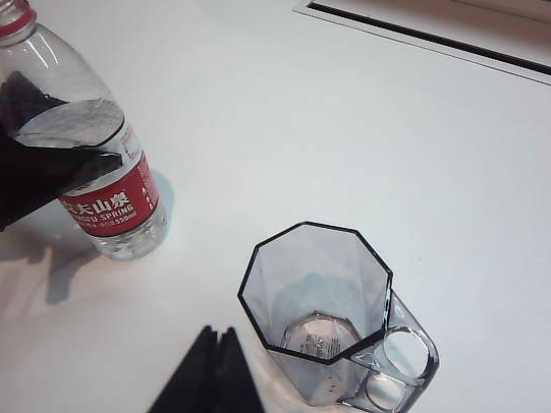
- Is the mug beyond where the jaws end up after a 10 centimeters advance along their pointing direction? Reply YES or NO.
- YES.
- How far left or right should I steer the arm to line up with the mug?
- 4.9 centimeters to the right, more or less.
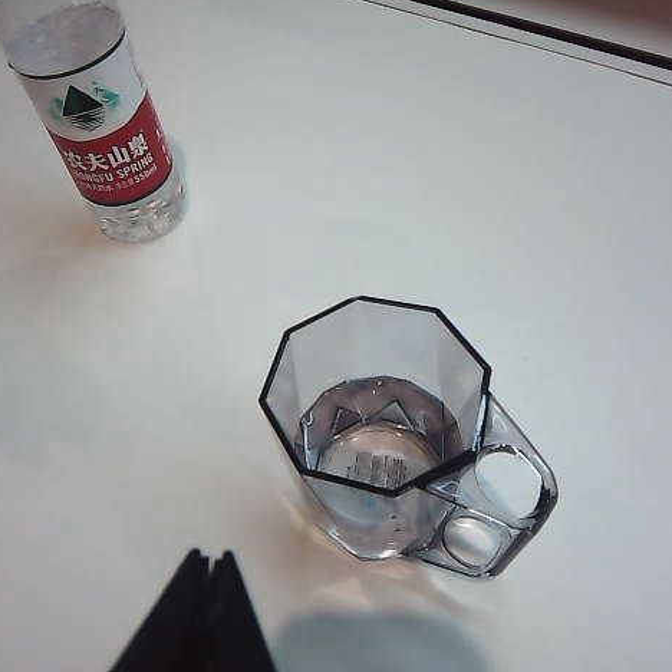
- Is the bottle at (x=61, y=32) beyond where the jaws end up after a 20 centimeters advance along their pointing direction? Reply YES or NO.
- YES.
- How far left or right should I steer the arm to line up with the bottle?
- 10.0 centimeters to the left, more or less.
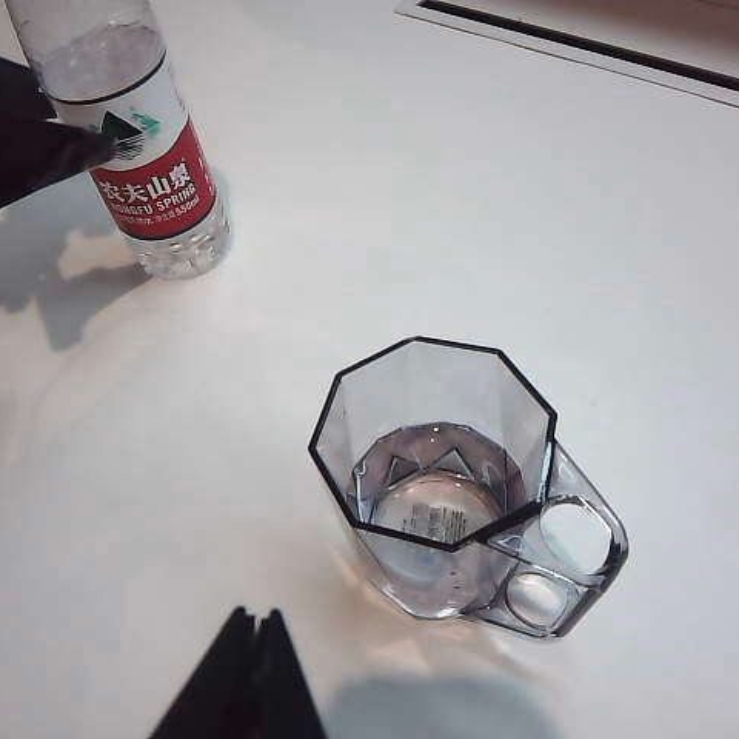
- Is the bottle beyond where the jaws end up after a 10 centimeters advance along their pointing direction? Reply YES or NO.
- YES.
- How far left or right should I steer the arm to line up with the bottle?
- 10.0 centimeters to the left, more or less.
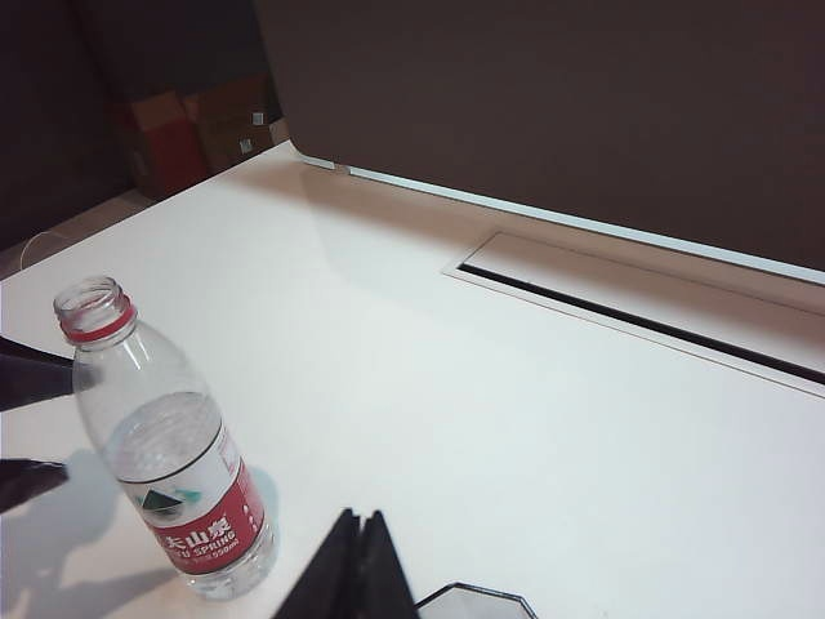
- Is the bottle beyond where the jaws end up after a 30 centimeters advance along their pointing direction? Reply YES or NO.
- NO.
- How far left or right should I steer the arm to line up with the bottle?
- 12.9 centimeters to the left, more or less.
